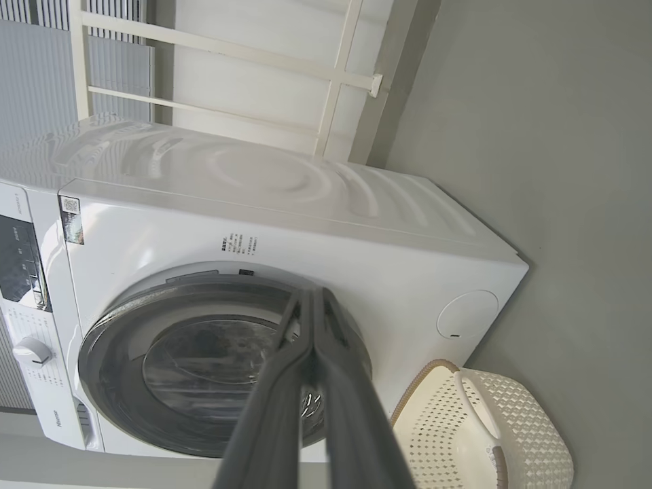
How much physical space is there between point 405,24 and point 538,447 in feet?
3.524

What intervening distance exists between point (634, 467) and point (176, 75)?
1.293m

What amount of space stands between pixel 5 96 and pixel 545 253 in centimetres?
148.1

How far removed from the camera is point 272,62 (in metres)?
1.026

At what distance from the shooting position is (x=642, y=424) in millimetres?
376

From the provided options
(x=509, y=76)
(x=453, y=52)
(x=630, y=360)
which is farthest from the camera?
(x=453, y=52)

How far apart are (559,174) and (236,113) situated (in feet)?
3.042

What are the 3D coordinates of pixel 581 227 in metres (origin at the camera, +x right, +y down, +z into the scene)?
(0.357, -0.023, 0.484)

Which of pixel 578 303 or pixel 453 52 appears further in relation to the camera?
pixel 453 52

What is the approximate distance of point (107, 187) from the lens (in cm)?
37.0

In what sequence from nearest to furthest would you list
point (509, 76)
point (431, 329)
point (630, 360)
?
point (630, 360) → point (431, 329) → point (509, 76)

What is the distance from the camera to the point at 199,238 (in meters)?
0.388

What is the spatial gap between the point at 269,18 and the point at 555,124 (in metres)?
0.840

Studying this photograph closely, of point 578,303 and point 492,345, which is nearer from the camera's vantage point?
point 578,303

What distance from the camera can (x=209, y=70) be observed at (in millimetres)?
1017

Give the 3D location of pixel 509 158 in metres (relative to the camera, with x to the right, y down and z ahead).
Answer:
(0.338, -0.159, 0.633)

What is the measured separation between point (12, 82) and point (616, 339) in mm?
1542

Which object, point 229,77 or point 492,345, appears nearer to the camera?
point 492,345

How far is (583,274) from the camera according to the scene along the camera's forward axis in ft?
1.551

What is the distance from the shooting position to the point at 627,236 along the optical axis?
42.2 centimetres

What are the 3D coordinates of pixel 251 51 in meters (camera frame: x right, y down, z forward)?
(-0.227, -0.591, 0.990)

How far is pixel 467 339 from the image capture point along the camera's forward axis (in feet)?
1.816

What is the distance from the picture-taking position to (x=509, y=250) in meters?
0.545
